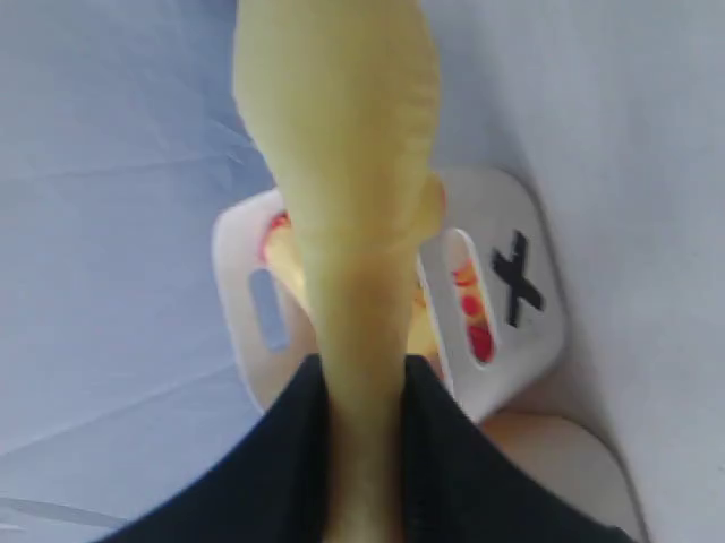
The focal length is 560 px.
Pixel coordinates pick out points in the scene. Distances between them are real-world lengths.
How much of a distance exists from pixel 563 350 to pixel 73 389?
453 mm

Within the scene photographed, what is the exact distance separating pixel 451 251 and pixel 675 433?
181 mm

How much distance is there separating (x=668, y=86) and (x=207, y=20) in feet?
1.908

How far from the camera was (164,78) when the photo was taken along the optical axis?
0.668m

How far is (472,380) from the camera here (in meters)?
0.310

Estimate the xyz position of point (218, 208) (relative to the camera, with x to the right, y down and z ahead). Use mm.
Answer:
(-174, -46, 683)

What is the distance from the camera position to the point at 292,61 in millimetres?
87

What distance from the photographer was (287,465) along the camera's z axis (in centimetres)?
7.6

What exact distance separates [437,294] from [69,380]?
1.384 feet

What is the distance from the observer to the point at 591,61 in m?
0.345

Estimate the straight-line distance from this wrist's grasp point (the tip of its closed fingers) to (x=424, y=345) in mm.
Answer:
254

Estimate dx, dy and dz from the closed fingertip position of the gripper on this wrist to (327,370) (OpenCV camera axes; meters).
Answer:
(-0.008, -0.009, -0.019)

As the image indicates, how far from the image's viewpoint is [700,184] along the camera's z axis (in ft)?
1.036

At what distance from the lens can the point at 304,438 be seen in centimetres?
8.4

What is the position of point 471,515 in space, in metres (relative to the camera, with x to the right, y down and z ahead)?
(0.013, 0.031, 0.064)

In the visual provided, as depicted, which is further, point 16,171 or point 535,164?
point 16,171

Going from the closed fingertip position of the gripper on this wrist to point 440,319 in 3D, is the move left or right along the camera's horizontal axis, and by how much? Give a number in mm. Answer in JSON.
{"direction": "right", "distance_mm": 40}

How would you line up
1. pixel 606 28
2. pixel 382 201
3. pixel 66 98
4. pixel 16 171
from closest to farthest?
pixel 382 201 < pixel 606 28 < pixel 16 171 < pixel 66 98

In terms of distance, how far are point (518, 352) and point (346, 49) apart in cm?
29.4

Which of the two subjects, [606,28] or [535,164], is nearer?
[606,28]

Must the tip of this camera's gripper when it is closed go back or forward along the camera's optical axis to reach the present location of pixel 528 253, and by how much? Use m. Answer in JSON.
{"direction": "forward", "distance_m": 0.251}

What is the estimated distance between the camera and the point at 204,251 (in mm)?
660

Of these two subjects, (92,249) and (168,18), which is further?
(168,18)

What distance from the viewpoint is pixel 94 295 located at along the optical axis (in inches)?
22.64

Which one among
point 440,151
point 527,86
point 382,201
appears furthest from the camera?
point 440,151

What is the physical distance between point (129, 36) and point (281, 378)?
0.438 metres

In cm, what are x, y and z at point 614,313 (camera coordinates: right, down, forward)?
(16.7, 4.4, 36.9)
